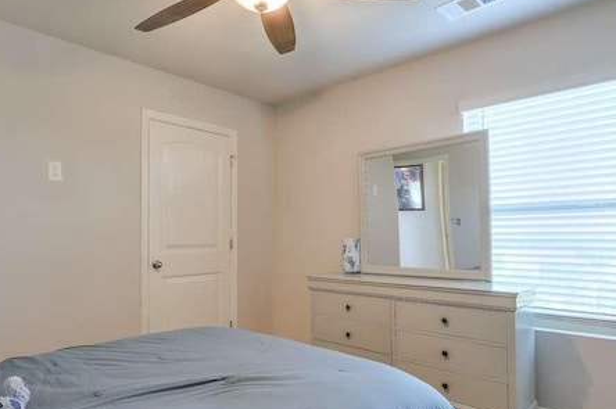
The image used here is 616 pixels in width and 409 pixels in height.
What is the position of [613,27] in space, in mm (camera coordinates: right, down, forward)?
(1653, -955, 2499)

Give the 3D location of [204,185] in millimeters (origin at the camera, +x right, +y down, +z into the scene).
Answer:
(-874, -156, 3416)

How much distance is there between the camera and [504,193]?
9.30 ft

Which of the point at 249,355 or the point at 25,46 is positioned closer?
the point at 249,355

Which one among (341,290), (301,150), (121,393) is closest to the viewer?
(121,393)

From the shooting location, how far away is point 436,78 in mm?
3107

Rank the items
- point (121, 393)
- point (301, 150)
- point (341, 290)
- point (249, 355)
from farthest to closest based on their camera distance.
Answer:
point (301, 150) > point (341, 290) > point (249, 355) > point (121, 393)

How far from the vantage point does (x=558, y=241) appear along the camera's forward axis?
262 cm

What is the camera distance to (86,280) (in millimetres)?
2614

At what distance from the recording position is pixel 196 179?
3.36 m

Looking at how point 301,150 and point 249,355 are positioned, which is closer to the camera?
point 249,355

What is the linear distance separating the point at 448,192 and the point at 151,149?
215cm

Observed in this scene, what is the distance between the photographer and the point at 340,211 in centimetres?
360

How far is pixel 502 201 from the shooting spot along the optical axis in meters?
2.84

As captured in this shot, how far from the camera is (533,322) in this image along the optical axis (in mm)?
2586

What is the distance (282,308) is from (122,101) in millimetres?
2280

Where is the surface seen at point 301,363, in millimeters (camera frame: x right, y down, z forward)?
(-25, 552, 1389)

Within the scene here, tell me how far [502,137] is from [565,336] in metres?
1.28

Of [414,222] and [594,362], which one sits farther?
[414,222]

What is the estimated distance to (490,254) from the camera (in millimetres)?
2712

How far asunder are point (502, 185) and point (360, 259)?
1.14 m

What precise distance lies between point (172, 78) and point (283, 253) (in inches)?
71.8

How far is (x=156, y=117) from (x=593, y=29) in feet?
9.24
